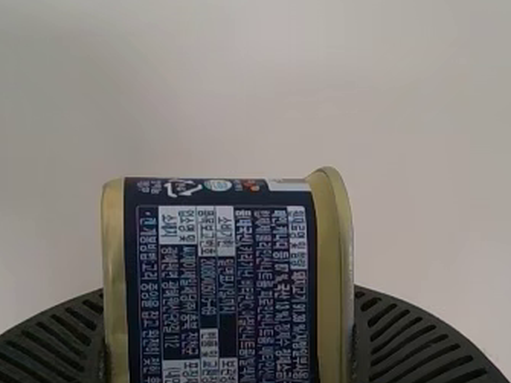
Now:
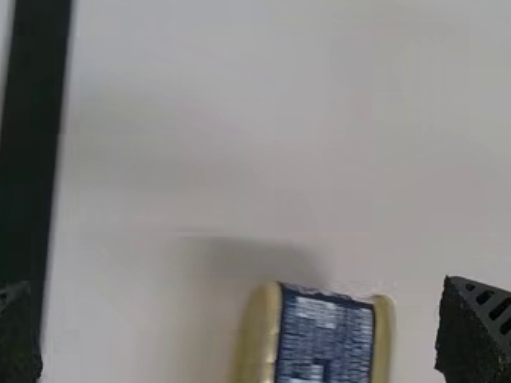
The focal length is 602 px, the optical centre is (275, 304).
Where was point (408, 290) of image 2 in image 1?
[381, 182]
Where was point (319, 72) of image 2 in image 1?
out of view
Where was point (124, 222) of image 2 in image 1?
[40, 98]
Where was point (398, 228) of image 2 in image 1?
[373, 109]
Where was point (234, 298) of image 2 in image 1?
hidden
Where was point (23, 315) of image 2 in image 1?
on the gripper
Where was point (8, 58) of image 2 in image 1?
out of view
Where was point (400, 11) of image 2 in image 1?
out of view
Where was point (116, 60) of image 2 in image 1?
out of view
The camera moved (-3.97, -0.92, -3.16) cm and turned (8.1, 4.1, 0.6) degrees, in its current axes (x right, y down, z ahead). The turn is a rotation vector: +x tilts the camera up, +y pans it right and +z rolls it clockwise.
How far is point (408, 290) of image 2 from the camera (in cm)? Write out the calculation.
Match in image 1: (381, 182)
Lens distortion: small
Corrected for the turn = (381, 182) rotated by (-8.1, -4.1, -0.6) degrees = (335, 269)
Shift in x = 335 - 408 = -73 px
Pixels from centre = 335 - 275 = 60 px
Depth = (focal length * move right - pixels from centre * move ahead) / shift = (602 * (-3.97) - 60 * (-3.16)) / (-73) = (-2389.94 - (-189.6)) / (-73) = -2200.34 / (-73) = 30.1 cm
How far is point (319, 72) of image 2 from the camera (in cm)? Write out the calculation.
Match in image 1: out of view, so can't triangulate
Depth ≈ 30.0 cm
